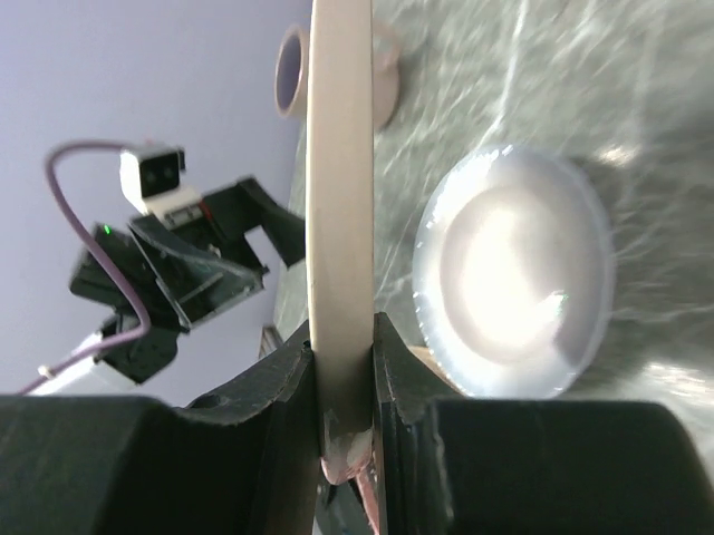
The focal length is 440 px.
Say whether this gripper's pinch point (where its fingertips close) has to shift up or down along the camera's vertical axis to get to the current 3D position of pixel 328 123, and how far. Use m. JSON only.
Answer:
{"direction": "up", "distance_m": 0.050}

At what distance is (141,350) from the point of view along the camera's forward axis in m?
0.447

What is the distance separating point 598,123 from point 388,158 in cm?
25.6

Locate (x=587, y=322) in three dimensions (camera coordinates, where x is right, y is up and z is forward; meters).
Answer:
(0.143, -0.037, 0.280)

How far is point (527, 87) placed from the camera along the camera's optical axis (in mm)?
326

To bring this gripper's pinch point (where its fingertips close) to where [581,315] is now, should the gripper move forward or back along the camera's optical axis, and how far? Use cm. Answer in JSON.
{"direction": "forward", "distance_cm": 13.4}

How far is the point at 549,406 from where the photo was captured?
0.033 meters

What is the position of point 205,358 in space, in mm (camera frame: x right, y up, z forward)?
(-323, -189, 884)

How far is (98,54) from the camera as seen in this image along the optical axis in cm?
62.8

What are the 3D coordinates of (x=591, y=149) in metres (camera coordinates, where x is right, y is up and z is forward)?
(0.145, 0.074, 0.279)

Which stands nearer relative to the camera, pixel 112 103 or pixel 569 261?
pixel 569 261

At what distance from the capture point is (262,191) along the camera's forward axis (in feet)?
1.430

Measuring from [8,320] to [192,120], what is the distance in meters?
0.436

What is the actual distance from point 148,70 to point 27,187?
9.92 inches

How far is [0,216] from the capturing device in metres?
0.643

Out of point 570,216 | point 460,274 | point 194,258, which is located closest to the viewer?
point 570,216

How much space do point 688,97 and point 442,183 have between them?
16.7 cm

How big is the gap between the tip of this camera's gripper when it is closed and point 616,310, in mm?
196

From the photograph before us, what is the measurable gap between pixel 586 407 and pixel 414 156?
1.439 feet

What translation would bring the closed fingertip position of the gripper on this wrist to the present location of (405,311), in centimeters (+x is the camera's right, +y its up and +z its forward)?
(4.8, -3.1, 31.4)

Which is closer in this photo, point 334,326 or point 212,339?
point 334,326

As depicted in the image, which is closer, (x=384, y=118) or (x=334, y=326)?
(x=334, y=326)

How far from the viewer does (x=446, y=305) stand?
0.363m

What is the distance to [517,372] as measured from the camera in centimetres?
28.8

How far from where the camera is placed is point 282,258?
1.433 feet

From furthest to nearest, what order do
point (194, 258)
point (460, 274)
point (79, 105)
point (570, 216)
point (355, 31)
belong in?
1. point (79, 105)
2. point (460, 274)
3. point (194, 258)
4. point (570, 216)
5. point (355, 31)

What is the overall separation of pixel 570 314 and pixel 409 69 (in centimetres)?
30.9
